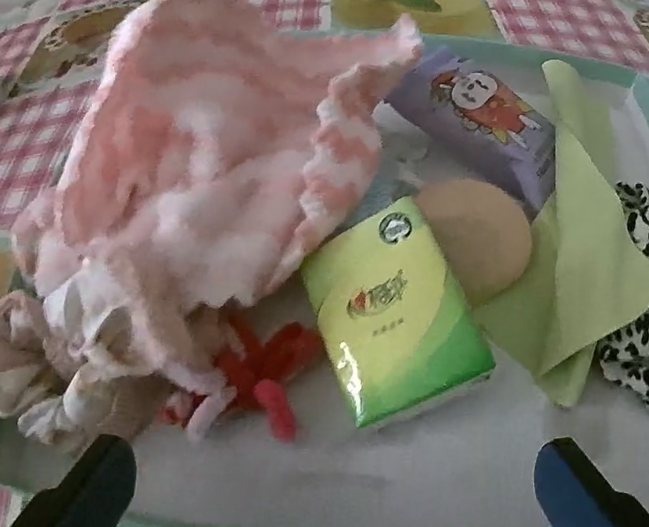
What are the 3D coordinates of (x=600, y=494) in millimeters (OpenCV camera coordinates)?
(53, 43, 72)

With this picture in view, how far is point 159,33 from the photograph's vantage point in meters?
0.141

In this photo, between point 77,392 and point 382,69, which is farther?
point 382,69

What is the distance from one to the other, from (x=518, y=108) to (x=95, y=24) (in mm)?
325

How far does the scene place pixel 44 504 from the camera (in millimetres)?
69

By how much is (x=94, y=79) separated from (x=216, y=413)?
0.251m

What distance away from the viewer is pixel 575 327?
0.146 metres

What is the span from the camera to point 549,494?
0.088 meters

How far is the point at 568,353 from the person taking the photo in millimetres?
144

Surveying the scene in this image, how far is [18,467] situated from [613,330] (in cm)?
22.4

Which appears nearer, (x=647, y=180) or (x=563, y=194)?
(x=563, y=194)

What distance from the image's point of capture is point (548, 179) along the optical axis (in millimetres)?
180

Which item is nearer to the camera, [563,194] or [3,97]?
[563,194]

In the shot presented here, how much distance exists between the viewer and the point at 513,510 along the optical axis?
0.135m

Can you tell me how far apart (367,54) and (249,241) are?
0.081 meters

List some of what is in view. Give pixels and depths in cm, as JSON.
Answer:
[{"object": "purple packet", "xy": [487, 123], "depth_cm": 18.5}, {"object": "light green cloth", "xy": [581, 248], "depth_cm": 15.7}, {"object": "tan sponge", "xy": [479, 240], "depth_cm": 17.1}, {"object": "green tissue pack", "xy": [393, 310], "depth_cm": 14.3}, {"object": "pink-and-white striped towel", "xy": [206, 170], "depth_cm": 15.8}, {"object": "crumpled beige cloth", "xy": [34, 365], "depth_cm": 14.6}]

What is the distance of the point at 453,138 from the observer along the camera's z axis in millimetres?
190

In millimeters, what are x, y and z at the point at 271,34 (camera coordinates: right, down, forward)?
(-19, -84, 161)
